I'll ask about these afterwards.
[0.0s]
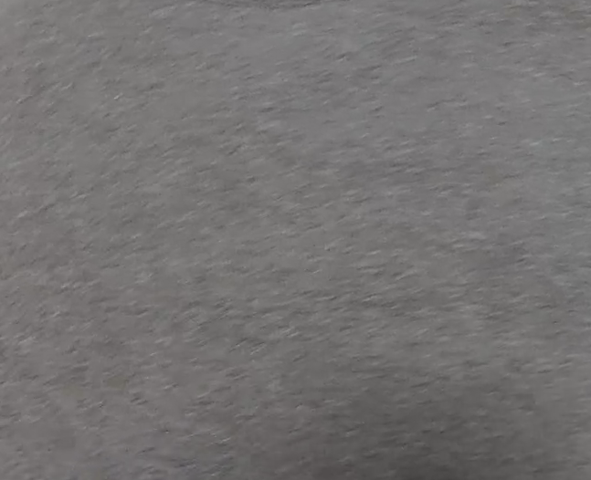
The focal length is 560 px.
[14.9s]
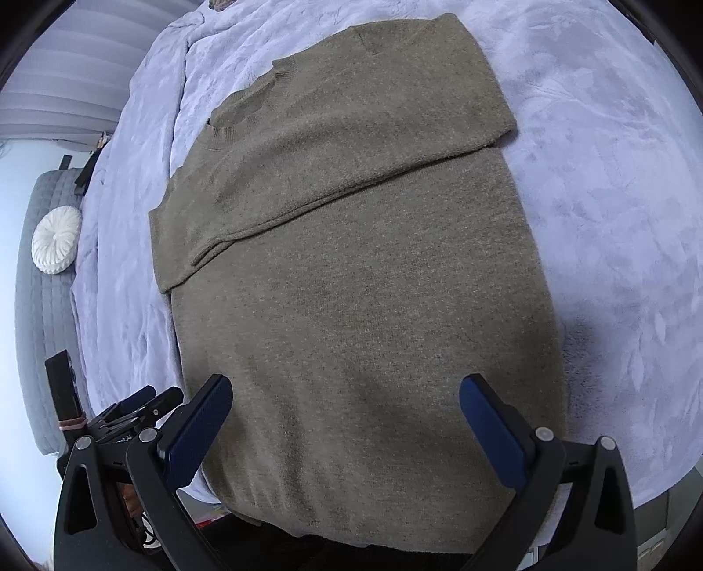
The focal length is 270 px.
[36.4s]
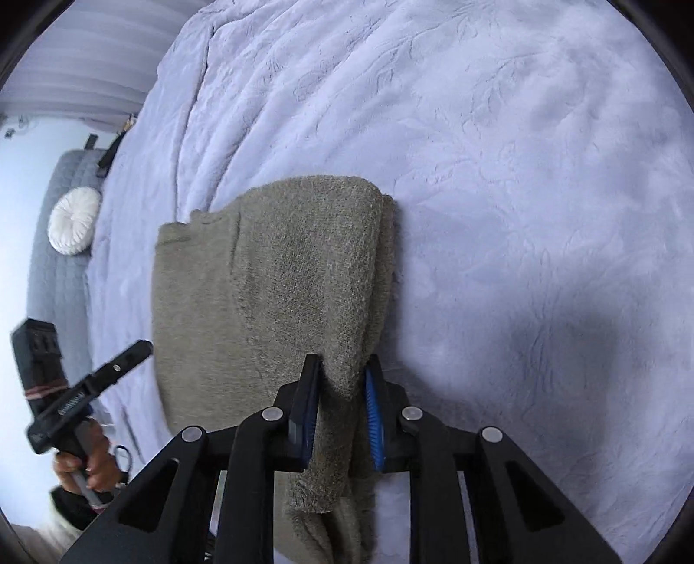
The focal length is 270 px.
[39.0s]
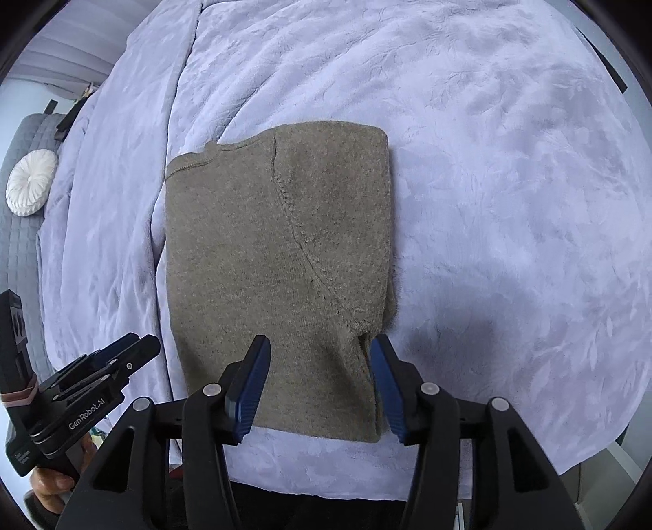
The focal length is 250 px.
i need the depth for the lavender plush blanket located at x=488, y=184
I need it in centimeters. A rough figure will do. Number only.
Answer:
16
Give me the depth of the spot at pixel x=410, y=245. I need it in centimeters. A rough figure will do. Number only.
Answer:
18
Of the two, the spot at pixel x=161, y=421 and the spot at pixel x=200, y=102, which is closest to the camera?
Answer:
spot at pixel x=161, y=421
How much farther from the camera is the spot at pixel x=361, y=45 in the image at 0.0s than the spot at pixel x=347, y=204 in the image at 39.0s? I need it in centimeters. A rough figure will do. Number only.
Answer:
3
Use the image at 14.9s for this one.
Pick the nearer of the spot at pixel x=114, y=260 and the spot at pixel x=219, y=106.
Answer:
spot at pixel x=219, y=106
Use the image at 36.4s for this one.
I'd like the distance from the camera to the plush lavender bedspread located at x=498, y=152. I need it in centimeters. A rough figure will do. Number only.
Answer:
10
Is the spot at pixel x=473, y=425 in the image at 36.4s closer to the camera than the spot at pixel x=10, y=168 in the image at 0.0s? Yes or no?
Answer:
Yes
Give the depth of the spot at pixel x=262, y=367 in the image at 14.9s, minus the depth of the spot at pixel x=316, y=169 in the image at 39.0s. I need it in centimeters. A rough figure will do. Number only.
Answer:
5
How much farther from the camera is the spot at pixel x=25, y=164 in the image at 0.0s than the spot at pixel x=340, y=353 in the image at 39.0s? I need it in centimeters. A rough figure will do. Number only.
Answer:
3
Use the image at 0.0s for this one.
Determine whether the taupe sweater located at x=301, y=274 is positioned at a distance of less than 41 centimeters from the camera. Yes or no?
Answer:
Yes
